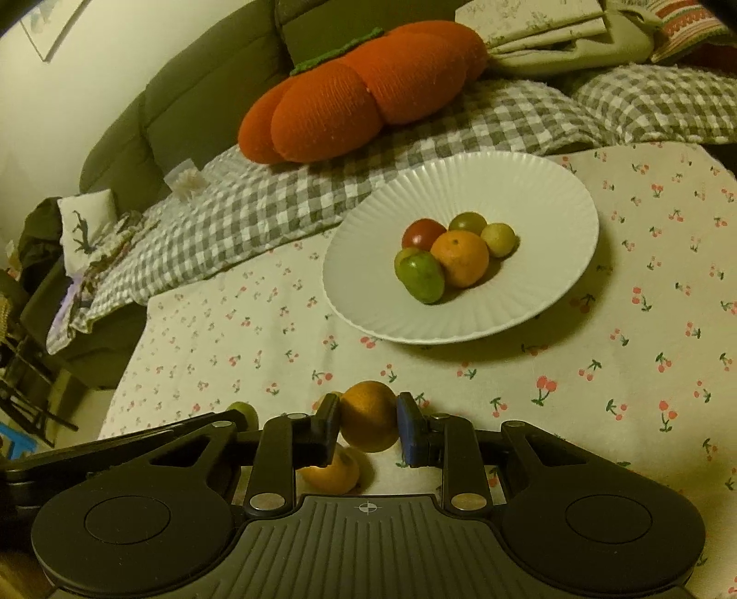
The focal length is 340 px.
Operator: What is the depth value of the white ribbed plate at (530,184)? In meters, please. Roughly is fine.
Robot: about 0.25 meters
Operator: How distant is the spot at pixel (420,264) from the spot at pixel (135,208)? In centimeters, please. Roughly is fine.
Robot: about 122 centimeters
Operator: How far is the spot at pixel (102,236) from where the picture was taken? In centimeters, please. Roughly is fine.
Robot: about 98 centimeters
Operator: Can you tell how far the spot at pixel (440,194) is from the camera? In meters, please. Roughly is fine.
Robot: about 0.30 meters
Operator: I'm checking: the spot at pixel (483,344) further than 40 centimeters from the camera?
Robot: no
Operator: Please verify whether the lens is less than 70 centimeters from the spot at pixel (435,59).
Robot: yes
